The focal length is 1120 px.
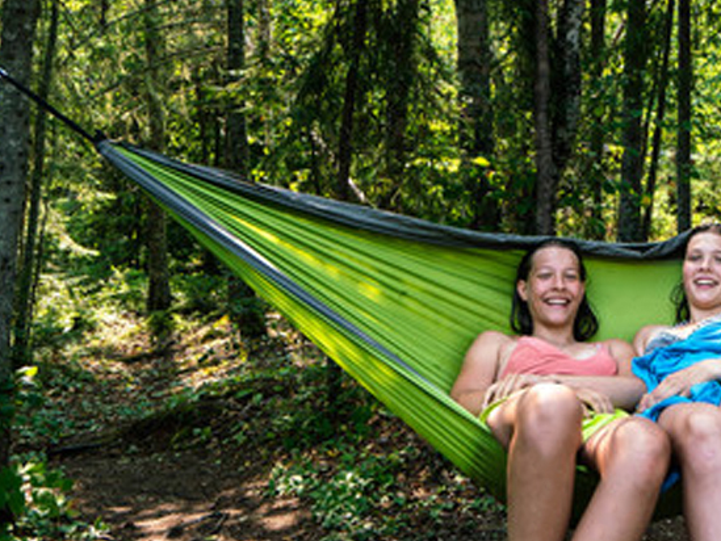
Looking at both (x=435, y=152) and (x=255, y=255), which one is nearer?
(x=255, y=255)

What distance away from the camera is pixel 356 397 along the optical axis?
489 centimetres

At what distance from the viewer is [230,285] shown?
313 inches

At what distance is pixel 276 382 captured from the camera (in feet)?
19.5

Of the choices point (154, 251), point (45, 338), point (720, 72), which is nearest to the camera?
point (45, 338)

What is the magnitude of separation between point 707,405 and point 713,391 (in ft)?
0.64

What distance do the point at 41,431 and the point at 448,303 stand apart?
3863 mm

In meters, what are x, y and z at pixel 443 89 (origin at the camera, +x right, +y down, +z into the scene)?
(0.34, -0.72, 4.54)

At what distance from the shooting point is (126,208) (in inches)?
426

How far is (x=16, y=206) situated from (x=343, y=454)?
64.4 inches

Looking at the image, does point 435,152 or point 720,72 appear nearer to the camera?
point 435,152

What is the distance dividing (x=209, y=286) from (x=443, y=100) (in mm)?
4683

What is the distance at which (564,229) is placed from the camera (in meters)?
3.97

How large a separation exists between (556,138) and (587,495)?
201 cm

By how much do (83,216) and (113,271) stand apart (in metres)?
0.66

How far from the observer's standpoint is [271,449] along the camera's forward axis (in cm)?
511

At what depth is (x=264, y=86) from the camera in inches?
183

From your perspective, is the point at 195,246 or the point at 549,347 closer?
the point at 549,347

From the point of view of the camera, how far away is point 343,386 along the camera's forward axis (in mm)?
4967

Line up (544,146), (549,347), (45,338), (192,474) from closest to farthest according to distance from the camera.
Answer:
(549,347) < (544,146) < (192,474) < (45,338)

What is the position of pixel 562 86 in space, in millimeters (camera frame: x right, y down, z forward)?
(699, -642, 3849)

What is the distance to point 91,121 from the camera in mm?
6348

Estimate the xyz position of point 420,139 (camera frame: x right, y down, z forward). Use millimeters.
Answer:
(242, -494, 4321)
